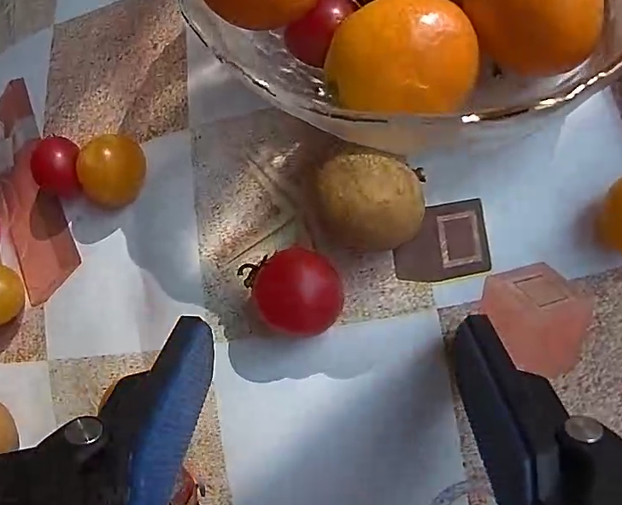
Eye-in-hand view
### Tell me how far into the scene pixel (161, 273) sits, measured from the camera.
152 mm

### Which has more distance from the camera: pixel (387, 429) or pixel (33, 413)?
pixel (33, 413)

### What's the distance from my viewpoint to pixel (82, 59)?
176 mm

### Which would the camera see as farther away: pixel (60, 55) or pixel (265, 131)?
pixel (60, 55)

### Can you tell how far pixel (200, 202) is from the camera?
152 mm

